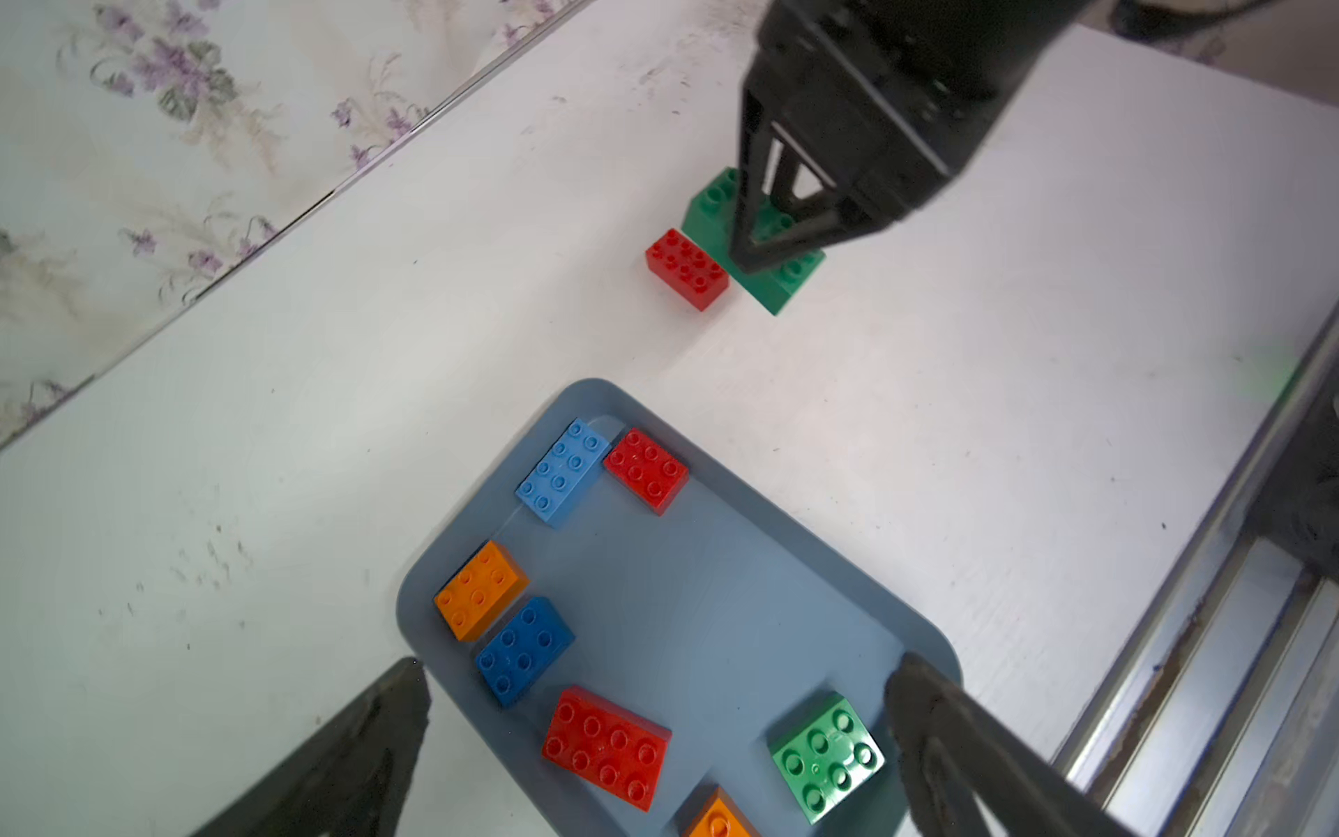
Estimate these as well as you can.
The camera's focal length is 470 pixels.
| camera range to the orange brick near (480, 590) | 292 mm |
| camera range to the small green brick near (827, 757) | 237 mm |
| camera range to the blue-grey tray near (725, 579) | 296 mm |
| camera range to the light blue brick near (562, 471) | 317 mm |
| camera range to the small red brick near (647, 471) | 310 mm |
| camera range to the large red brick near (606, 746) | 253 mm |
